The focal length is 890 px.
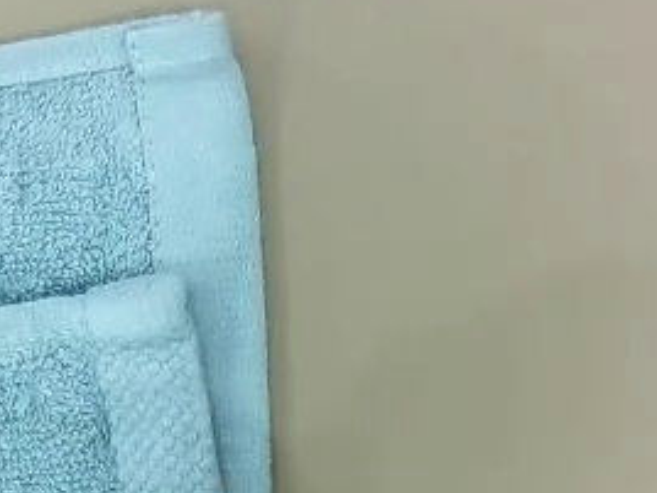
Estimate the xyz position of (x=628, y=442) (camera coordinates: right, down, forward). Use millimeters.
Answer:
(57, 35, 158)

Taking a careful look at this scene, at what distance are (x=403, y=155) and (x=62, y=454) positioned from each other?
0.259 ft

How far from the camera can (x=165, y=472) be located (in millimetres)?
148

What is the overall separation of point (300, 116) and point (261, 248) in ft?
0.076

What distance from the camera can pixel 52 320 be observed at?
146 mm

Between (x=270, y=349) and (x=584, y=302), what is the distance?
0.056 metres

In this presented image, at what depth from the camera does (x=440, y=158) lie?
15.1 centimetres

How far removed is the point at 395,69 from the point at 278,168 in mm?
26

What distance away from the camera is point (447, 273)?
0.502 ft

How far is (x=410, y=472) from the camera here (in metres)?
0.156

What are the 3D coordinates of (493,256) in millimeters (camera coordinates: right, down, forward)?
(29, 1, 153)

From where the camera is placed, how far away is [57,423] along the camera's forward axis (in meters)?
0.147

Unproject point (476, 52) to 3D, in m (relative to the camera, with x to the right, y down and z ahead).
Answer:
(0.026, -0.033, 0.150)

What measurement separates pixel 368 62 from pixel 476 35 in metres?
0.019

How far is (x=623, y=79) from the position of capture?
0.152m

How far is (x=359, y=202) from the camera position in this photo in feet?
0.495

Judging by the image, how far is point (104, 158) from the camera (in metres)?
0.146

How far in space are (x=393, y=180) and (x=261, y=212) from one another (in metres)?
0.023
